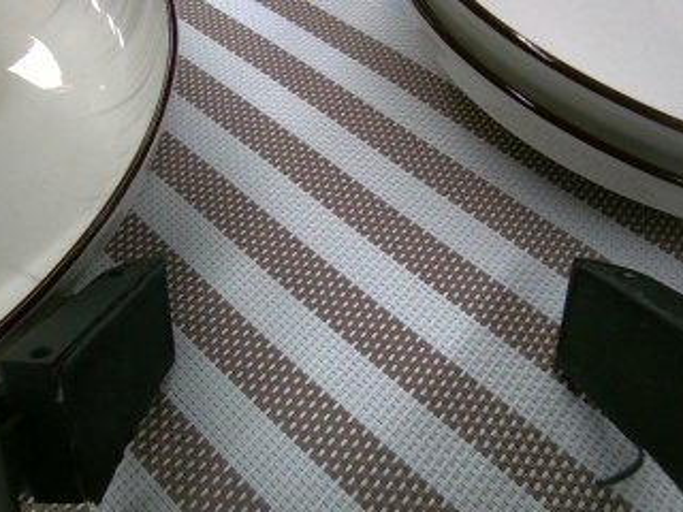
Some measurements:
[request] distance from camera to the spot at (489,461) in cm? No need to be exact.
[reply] 9 centimetres.
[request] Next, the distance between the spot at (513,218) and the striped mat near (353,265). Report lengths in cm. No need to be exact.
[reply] 4 centimetres.
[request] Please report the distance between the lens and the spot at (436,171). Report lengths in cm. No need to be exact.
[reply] 12 centimetres.
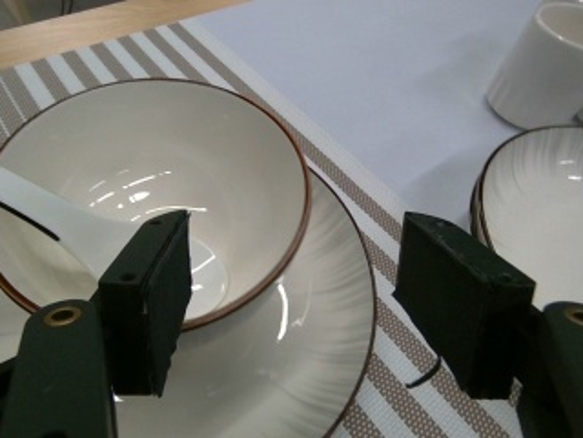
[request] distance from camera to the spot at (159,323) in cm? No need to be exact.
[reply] 7 centimetres.
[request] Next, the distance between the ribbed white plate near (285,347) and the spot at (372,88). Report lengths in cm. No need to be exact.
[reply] 22 centimetres.
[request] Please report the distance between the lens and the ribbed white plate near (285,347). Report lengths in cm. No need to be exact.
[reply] 17 centimetres.
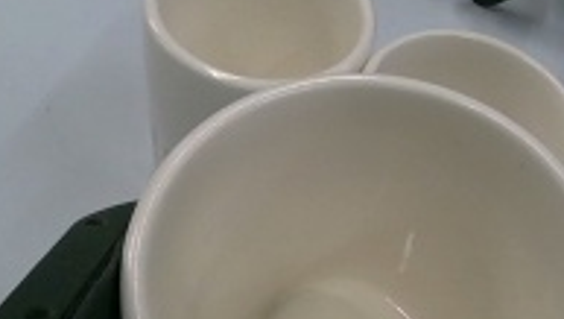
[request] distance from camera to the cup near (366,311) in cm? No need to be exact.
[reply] 12 centimetres.
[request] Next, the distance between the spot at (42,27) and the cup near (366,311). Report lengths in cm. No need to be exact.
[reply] 19 centimetres.
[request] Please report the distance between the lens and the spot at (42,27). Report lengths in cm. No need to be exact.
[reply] 25 centimetres.
